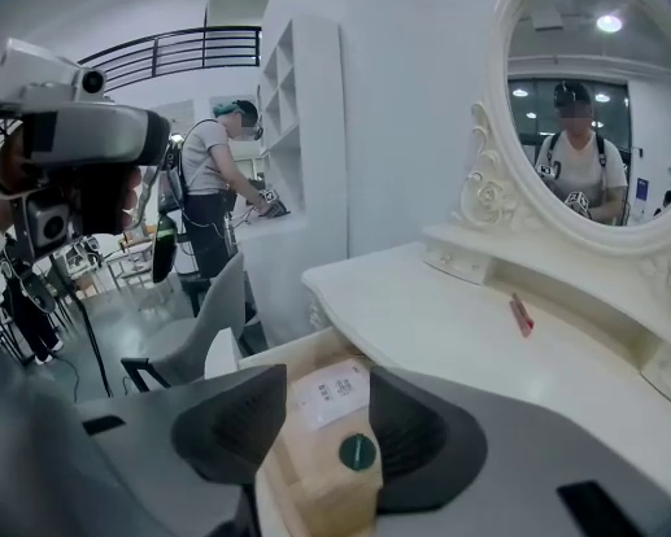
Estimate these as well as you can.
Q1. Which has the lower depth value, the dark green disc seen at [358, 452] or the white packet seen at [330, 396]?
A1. dark green disc

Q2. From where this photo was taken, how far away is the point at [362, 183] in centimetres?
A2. 91.1

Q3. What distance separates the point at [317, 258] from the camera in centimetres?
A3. 108.4

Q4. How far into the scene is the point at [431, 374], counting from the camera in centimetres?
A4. 21.0

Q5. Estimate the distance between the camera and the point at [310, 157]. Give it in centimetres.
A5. 87.3

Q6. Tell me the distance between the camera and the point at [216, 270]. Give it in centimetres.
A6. 107.3

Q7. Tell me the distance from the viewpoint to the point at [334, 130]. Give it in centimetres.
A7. 87.3

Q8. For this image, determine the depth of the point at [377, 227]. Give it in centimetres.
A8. 90.5

